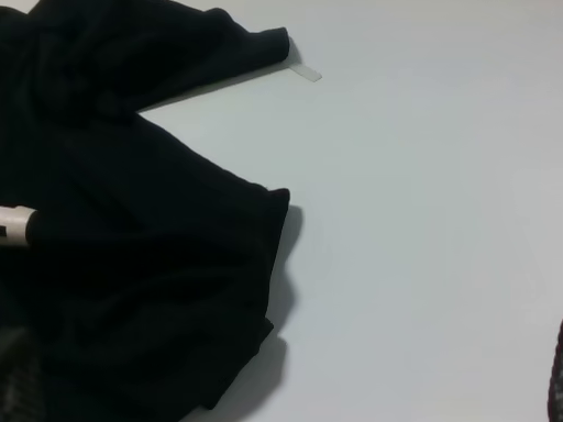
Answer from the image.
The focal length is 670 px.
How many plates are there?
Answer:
None
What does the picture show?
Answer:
A crumpled black piece of fabric, possibly a garment, lies on a plain white surface, with parts of what may be a gripper at the edges.
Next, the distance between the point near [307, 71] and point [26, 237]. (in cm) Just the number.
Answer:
29.1
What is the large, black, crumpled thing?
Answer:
It is a piece of black fabric, possibly a garment.
